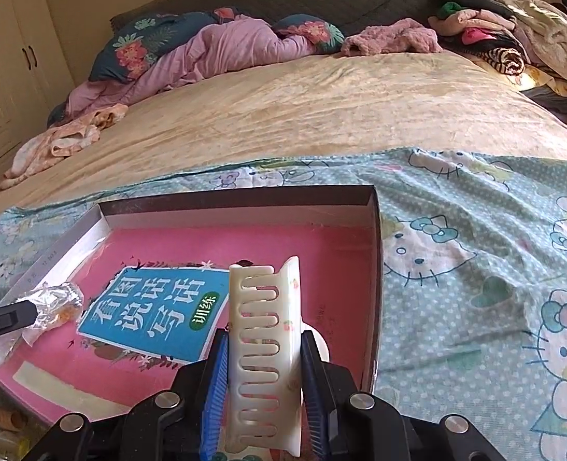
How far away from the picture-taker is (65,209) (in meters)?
0.42

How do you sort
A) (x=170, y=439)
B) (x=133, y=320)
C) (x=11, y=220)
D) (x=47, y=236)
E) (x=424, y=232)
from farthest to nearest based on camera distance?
1. (x=11, y=220)
2. (x=47, y=236)
3. (x=424, y=232)
4. (x=133, y=320)
5. (x=170, y=439)

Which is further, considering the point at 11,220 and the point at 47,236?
the point at 11,220

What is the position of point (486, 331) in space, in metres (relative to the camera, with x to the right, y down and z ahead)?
(0.119, 0.055, 0.150)

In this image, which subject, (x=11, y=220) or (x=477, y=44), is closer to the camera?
(x=11, y=220)

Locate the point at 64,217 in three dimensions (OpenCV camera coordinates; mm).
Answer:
(-332, -28, 401)

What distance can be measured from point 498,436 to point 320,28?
1.47 m

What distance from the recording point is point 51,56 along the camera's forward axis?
1.90 m

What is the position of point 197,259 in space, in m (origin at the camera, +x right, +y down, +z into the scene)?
(-0.071, 0.023, 0.258)

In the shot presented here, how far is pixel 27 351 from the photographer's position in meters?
0.19

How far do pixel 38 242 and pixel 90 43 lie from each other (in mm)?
2596

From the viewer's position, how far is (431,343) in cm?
15.8

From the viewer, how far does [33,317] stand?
17.0 cm

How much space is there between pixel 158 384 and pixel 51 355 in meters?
0.11

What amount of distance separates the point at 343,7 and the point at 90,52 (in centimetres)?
203.2

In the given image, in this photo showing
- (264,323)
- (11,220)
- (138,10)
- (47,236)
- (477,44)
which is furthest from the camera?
(138,10)

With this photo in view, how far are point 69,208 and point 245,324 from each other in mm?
460

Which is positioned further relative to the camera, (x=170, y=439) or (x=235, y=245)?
(x=235, y=245)

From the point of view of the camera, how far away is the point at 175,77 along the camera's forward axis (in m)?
1.27

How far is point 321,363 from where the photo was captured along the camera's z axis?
0.306ft

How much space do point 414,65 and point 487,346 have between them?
0.98 meters

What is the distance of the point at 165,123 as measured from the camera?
728 mm

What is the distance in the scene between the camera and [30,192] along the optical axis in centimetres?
61.8
